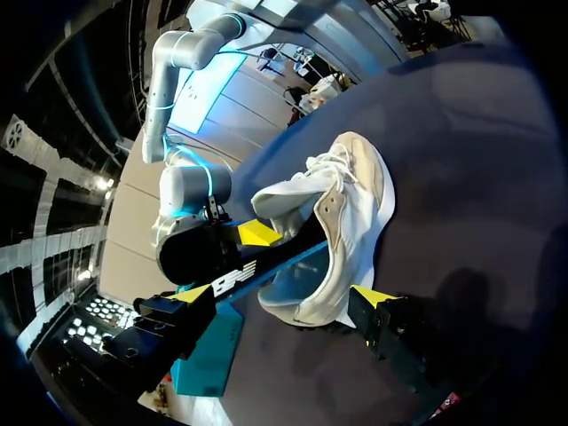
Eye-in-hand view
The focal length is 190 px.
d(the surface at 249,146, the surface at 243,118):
1.4 ft
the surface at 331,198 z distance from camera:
0.6 ft
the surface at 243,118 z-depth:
7.4 ft
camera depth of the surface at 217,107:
6.7 ft
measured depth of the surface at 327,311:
0.6 ft
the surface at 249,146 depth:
7.5 ft
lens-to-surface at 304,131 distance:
1.7 ft
